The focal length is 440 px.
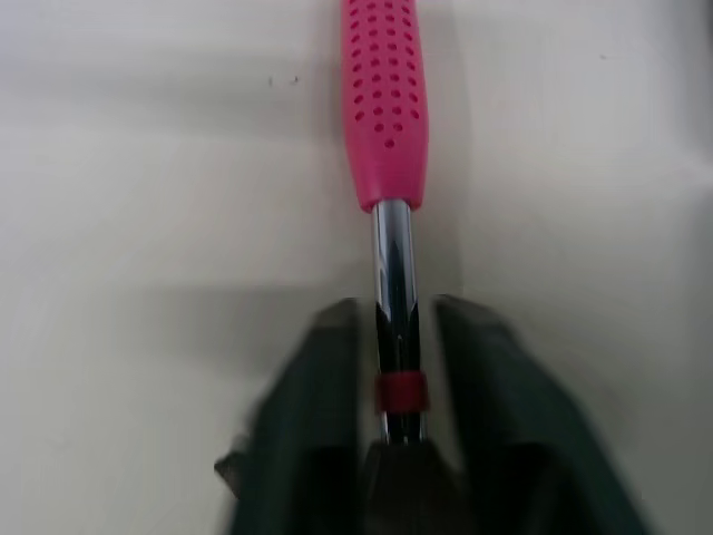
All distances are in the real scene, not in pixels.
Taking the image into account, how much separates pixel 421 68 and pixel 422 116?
0.55 inches

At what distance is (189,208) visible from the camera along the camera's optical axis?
10.7 cm

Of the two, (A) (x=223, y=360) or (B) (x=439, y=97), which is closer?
(A) (x=223, y=360)

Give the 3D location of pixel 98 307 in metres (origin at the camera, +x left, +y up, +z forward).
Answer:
(0.060, -0.009, 0.100)

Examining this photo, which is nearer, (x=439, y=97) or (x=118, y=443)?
(x=118, y=443)

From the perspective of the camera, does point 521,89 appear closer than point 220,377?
No

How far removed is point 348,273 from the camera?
4.20 inches

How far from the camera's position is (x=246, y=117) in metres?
0.11

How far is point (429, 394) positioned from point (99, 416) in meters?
0.07

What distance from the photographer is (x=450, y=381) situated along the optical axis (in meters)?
0.09

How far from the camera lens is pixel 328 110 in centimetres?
11.7

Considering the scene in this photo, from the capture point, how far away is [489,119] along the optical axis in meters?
0.12

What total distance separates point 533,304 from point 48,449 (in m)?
0.12

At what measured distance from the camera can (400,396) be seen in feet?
0.29

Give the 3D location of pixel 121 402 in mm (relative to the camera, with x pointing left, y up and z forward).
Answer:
(52, -29, 95)

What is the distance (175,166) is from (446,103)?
0.07m

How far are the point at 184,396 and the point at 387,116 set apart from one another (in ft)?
0.26

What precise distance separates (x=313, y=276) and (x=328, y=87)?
0.175 ft

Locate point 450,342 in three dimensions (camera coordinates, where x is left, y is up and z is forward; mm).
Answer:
(-18, -14, 85)

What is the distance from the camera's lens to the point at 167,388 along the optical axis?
0.10m

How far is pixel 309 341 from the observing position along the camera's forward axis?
0.08 m
